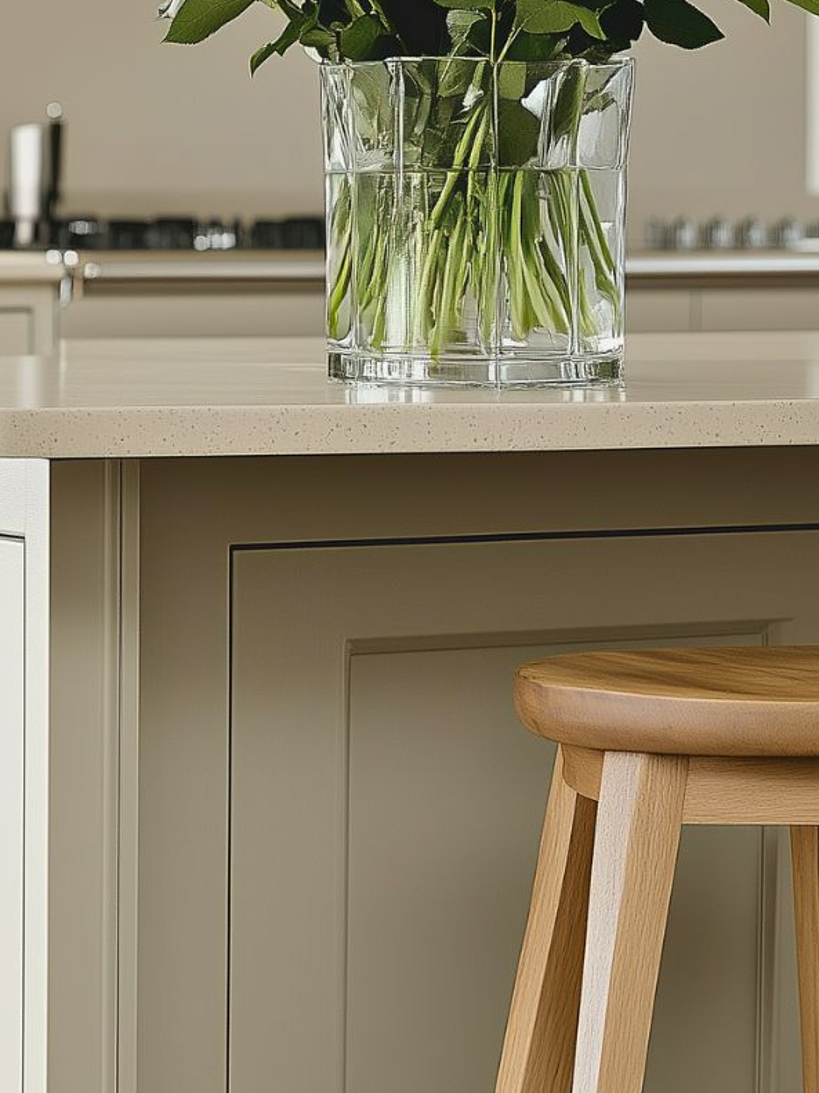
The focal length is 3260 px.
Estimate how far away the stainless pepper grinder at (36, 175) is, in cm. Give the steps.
Endpoints: (51, 103), (48, 241)
Real size ≈ 20.7 cm
Size in pixels = √((51 - 48)² + (241 - 103)²) = 138 px
Distance from the camera = focal length × real size / size in pixels = 3260 × 20.7 / 138 = 489.0 cm
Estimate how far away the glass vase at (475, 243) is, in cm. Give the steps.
Endpoints: (475, 60), (475, 386)
Real size ≈ 23.2 cm
Size in pixels = 386 - 60 = 326 px
Distance from the camera = focal length × real size / size in pixels = 3260 × 23.2 / 326 = 232.0 cm
